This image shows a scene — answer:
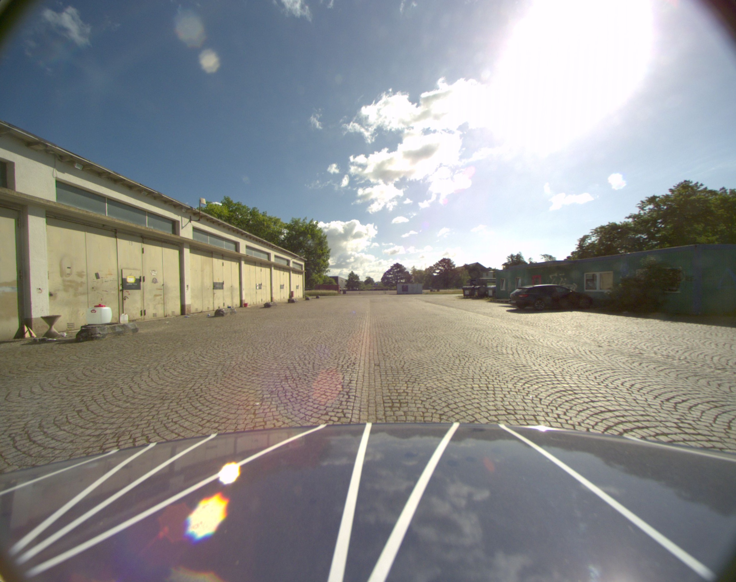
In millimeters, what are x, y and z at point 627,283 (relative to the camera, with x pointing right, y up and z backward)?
(12646, 514, -12686)

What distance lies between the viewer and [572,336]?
332 inches

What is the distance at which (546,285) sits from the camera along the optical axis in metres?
19.6

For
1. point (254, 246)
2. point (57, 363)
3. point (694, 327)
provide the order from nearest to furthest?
point (57, 363), point (694, 327), point (254, 246)

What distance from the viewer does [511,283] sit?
24.0m

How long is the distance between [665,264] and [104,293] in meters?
23.5

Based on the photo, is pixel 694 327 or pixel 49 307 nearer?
pixel 49 307

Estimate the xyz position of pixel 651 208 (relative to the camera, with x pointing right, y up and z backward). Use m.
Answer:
(36.26, 10.94, -33.27)

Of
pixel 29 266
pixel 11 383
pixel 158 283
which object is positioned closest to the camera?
pixel 11 383

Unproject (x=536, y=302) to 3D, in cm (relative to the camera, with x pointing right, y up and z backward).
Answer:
(936, -50, -1449)

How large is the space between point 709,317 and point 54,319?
2418 centimetres

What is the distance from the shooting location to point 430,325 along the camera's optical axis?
10.6 metres

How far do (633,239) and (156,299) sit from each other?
2044 inches

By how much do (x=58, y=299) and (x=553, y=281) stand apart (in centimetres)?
2550

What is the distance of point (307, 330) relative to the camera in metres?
9.83

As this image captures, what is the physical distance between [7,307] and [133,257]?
13.6ft

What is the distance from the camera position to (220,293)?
16646mm

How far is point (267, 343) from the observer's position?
25.0ft

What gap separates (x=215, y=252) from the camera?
15880 mm

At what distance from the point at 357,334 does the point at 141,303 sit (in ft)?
31.1

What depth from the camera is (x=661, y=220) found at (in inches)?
1278

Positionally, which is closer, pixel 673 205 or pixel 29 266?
pixel 29 266

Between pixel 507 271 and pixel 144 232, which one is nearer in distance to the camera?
pixel 144 232
